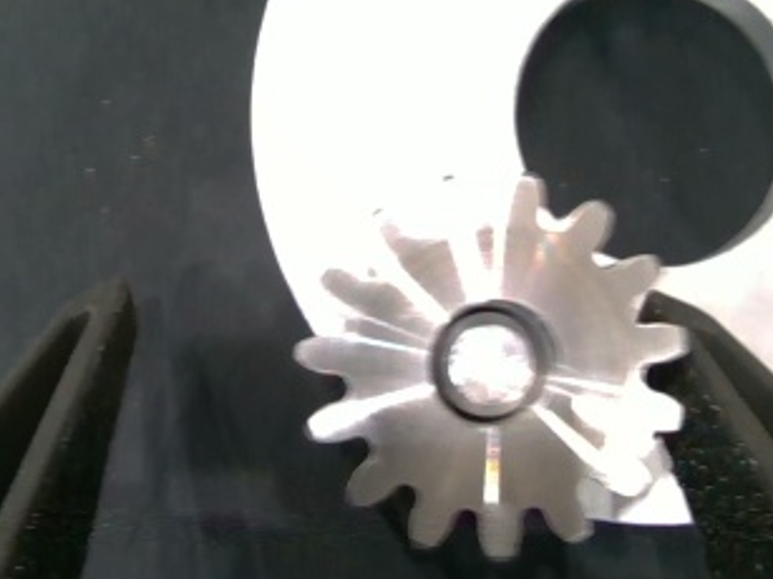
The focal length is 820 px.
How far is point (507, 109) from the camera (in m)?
0.139
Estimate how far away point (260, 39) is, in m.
0.140
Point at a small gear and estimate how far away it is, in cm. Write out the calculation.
Location: (494, 353)
Opposite edges: (308, 430), (668, 325)
Size in pixels = √((668 − 308)² + (430 − 325)²) = 375 px
Actual size ≈ 4.8 cm
Depth = focal length × actual size ÷ size in pixels = 820 × 4.8 ÷ 375 = 10.5 cm
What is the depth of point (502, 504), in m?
0.102
